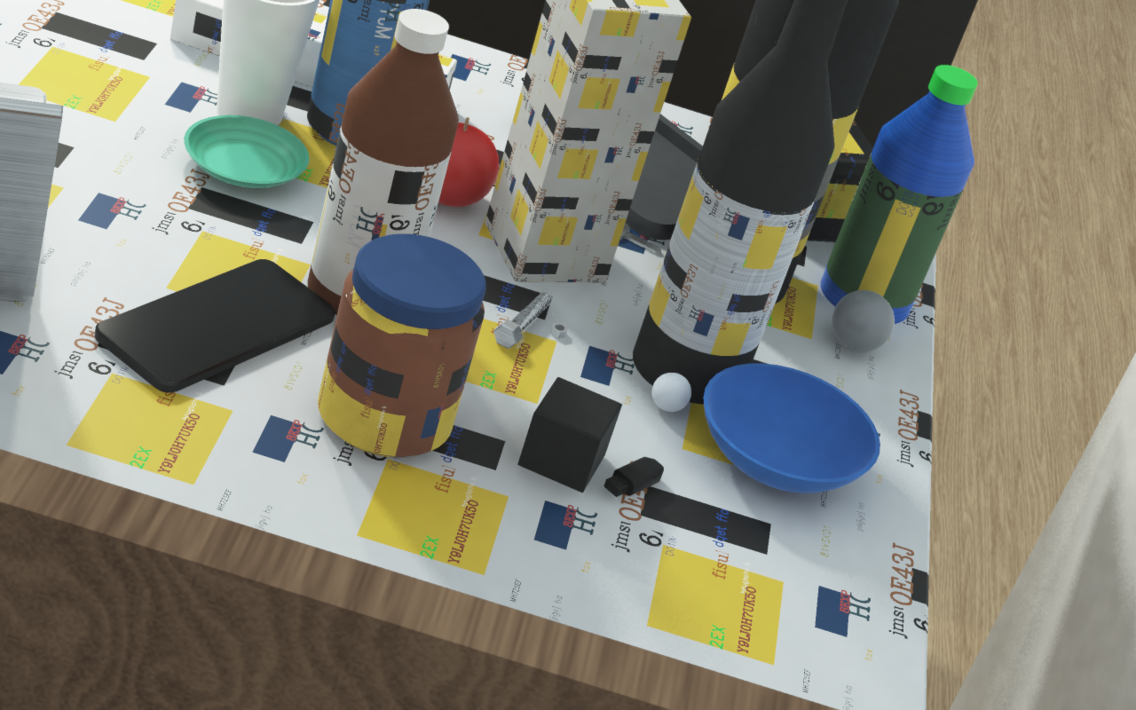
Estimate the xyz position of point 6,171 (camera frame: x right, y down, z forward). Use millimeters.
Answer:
(-295, -96, 1052)

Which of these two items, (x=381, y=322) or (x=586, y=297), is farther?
(x=586, y=297)

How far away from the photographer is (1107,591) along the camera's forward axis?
1.556m

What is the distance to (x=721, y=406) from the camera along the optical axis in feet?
4.144

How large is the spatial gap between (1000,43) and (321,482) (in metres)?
2.628

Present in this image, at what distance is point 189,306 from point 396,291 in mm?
176

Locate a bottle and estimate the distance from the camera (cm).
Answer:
[388, 153], 119.4 cm

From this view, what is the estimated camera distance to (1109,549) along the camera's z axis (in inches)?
62.29

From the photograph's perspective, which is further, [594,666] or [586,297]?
[586,297]

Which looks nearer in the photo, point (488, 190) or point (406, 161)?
point (406, 161)

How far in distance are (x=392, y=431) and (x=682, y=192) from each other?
1.404ft

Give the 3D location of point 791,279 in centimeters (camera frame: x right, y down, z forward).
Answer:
(15.8, -5.4, 141.2)

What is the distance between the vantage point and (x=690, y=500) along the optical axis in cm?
120.6

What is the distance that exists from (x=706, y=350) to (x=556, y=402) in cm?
13.1

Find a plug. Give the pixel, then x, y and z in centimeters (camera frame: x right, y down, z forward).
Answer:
(635, 477), at (4.0, 7.3, 119.1)

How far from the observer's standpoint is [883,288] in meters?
1.403

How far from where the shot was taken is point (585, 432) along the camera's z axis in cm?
116.2

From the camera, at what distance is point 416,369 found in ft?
3.681

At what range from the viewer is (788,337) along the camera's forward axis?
1378 mm
